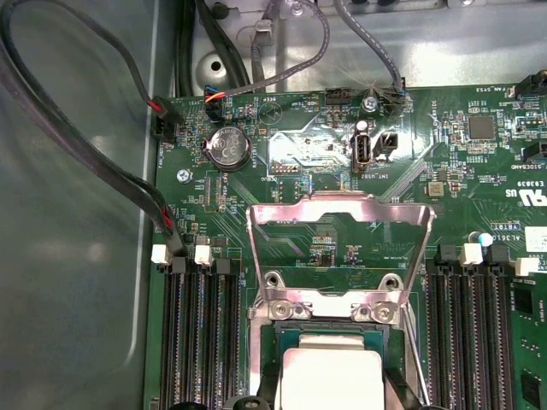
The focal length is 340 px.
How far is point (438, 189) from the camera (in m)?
0.159
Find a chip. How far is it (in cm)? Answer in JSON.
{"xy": [481, 125], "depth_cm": 16.2}
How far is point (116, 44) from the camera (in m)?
0.137
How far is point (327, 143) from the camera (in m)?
0.169
